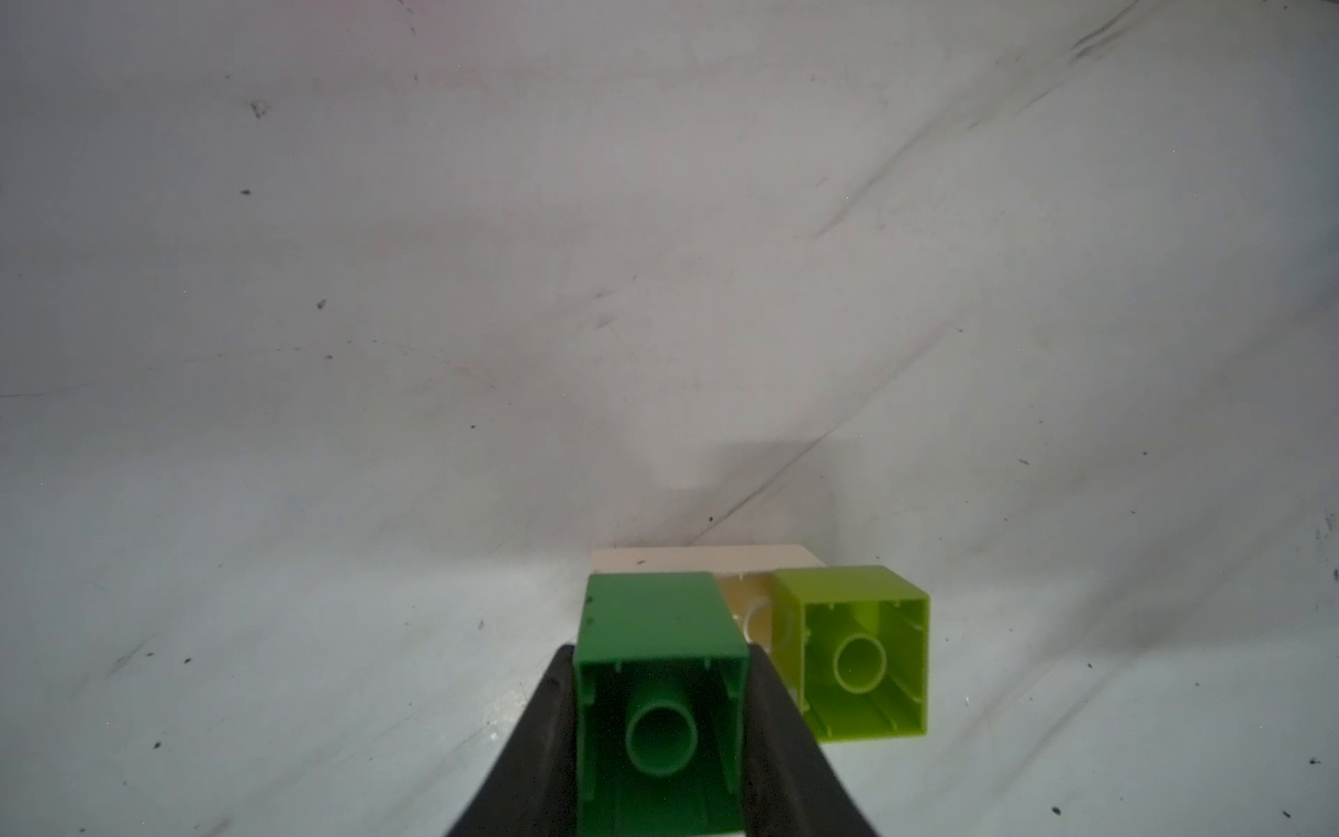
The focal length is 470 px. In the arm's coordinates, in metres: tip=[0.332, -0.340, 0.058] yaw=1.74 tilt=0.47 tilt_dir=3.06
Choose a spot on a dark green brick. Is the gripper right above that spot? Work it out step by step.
Dark green brick: pixel (651, 616)
Where the gripper would land: (664, 674)
Error right in the image: about -0.002 m
Error up in the image: about 0.012 m
Image right, in the arm's axes = (cos(yaw), sin(yaw)) = (cos(1.74), sin(1.74)) = (-0.168, 0.986)
Image up, in the arm's axes = (-sin(yaw), cos(yaw)) = (-0.986, -0.168)
Move = error right * image right + error up * image up = -0.002 * (-0.168, 0.986) + 0.012 * (-0.986, -0.168) = (-0.011, -0.004) m
New position = tip + move = (0.332, -0.340) + (-0.011, -0.004) = (0.321, -0.344) m
Distance to move = sqrt((-0.011)^2 + (-0.004)^2) = 0.012 m
Lined up (within 0.02 m)? 0.012 < 0.02, so yes
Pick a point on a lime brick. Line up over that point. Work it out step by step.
Lime brick: pixel (856, 651)
Where the gripper would land: (664, 674)
Error right in the image: about 0.046 m
Error up in the image: about -0.003 m
Image right, in the arm's axes = (cos(yaw), sin(yaw)) = (cos(1.74), sin(1.74)) = (-0.168, 0.986)
Image up, in the arm's axes = (-sin(yaw), cos(yaw)) = (-0.986, -0.168)
Move = error right * image right + error up * image up = 0.046 * (-0.168, 0.986) + (-0.003) * (-0.986, -0.168) = (-0.005, 0.046) m
New position = tip + move = (0.332, -0.340) + (-0.005, 0.046) = (0.327, -0.294) m
Distance to move = sqrt((-0.005)^2 + 0.046^2) = 0.046 m
Lined up already (within 0.02 m)? 0.046 >= 0.02, so no
